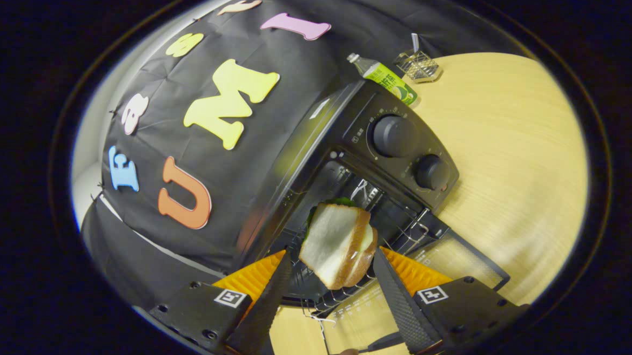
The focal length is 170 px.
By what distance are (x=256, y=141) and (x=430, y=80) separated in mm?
584

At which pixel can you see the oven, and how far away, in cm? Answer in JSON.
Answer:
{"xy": [359, 150], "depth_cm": 12.4}

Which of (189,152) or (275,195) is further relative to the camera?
(189,152)

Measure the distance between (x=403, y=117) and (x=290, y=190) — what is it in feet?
0.343

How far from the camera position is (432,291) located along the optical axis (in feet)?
0.173

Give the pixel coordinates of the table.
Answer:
[520, 165]

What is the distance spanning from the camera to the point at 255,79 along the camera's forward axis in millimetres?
515

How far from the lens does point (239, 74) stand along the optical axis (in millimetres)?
500

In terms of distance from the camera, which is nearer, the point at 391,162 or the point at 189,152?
the point at 391,162

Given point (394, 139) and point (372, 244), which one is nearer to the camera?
point (394, 139)

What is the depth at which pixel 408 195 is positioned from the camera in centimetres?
14.9

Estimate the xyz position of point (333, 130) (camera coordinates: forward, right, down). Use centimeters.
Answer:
(11.7, 1.2, -3.7)

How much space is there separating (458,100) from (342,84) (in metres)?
0.442

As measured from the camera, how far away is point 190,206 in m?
0.568

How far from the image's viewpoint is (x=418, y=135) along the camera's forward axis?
5.04 inches

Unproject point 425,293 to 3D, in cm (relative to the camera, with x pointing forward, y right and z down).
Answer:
(5.3, 5.3, 6.6)

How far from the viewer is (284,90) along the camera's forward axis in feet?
1.764

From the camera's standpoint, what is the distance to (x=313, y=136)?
0.129 m

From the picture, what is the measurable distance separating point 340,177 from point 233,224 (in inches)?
19.21
